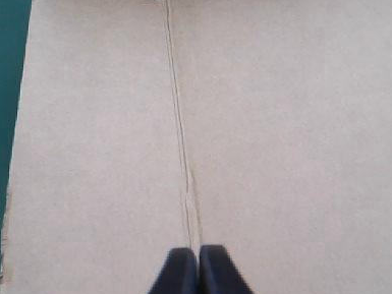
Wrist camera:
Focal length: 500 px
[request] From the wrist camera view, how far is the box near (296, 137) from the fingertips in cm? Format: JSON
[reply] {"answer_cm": 18.9}
